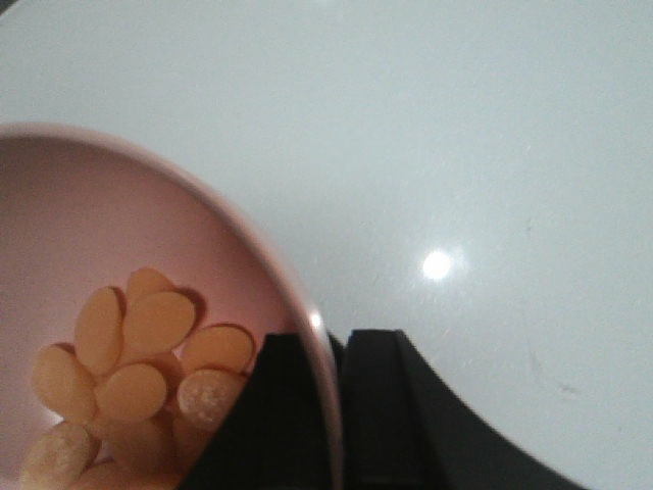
Distance of the spot at (454, 334) from the lens? ~0.316 m
Judging from the image, how far is the spot at (544, 58) from the spot at (554, 77)? ~0.023 m
I need to know: is the spot at (458, 105) over 0.67 m from the camera? Write 1 for yes and 0 for no. 0
I'm trying to tell which is farther from the camera, the spot at (566, 278) or the spot at (356, 82). The spot at (356, 82)
Find the depth of the spot at (544, 58). ~0.423 m
Could you tell me how far apart the spot at (454, 334) and the spot at (356, 82) really are? ~0.240 m
Is the spot at (359, 373) or is the spot at (554, 77) the farther one from the camera? The spot at (554, 77)
what's the real distance the spot at (458, 105) to the spot at (566, 278) ~0.165 m
